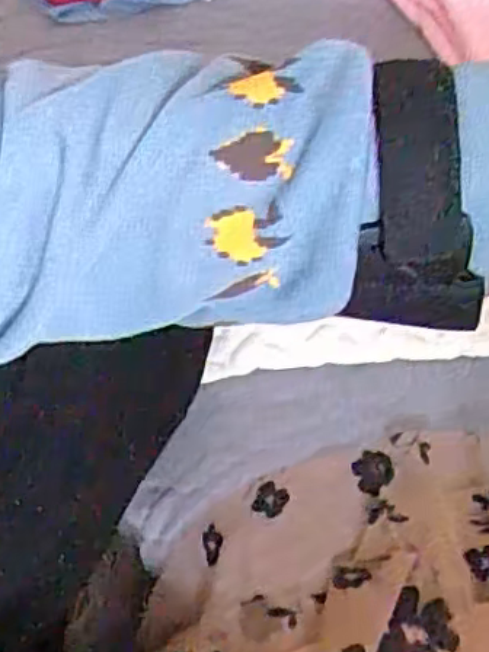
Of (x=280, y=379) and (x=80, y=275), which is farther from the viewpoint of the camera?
(x=280, y=379)

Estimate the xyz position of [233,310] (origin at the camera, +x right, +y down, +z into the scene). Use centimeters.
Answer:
(-0.4, -0.5, 28.2)

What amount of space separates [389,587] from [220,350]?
177 mm

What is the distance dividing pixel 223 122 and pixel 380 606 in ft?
0.997

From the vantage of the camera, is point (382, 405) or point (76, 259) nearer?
point (76, 259)

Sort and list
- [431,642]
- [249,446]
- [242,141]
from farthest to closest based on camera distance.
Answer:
[249,446]
[431,642]
[242,141]

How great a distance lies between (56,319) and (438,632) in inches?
11.48

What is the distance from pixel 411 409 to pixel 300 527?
10.7 centimetres

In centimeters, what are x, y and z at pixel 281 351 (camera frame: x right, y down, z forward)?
(2.3, 1.6, 53.4)

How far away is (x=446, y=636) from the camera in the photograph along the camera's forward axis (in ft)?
1.466

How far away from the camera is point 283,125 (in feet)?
0.790

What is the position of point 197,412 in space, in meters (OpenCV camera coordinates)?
(-0.031, 0.056, 0.531)

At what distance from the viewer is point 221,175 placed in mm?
243

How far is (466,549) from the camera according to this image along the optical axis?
47.6 centimetres

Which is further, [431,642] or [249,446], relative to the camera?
[249,446]

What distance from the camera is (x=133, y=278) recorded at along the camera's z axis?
0.257m

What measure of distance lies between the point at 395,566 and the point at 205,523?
0.367 ft

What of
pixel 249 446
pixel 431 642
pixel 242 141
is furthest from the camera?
pixel 249 446

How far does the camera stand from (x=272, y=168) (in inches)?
9.70

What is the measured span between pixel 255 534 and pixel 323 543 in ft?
0.131

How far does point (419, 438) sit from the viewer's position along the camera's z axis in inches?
20.17

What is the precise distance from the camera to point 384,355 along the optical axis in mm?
543

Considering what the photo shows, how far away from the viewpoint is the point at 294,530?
477 millimetres
